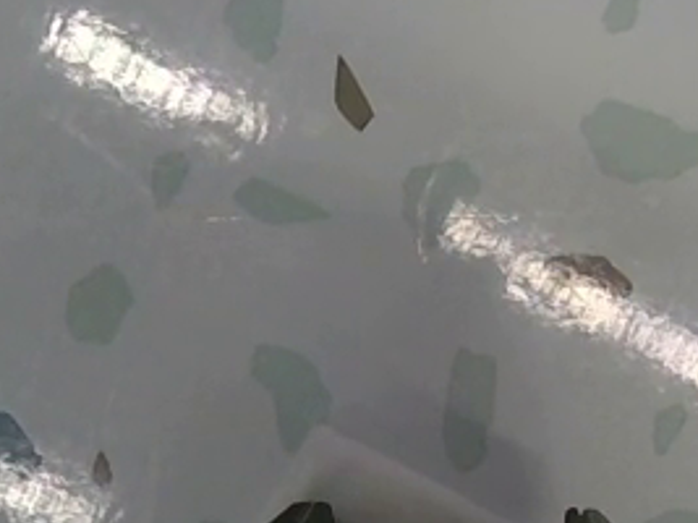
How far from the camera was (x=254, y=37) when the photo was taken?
155 mm

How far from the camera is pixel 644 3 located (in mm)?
153

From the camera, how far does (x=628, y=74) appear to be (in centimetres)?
15.4

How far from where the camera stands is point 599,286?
0.157 metres

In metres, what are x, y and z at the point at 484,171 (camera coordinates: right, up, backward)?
(0.021, 0.014, -0.156)

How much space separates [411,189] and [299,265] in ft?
0.067

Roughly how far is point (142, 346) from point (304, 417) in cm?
2.6

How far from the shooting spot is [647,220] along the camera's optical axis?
156 millimetres

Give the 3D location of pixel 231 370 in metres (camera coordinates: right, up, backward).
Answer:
(-0.017, -0.017, -0.158)

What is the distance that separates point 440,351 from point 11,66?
74 mm

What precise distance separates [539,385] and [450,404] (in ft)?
0.047

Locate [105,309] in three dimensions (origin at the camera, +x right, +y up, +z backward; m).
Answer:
(-0.035, -0.008, -0.158)

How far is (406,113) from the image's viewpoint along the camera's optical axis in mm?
155

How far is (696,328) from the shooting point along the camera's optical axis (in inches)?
6.17

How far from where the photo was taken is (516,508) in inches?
6.27

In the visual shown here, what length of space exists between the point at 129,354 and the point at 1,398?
20 millimetres

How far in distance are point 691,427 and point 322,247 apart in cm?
6.5

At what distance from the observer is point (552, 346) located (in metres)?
0.157
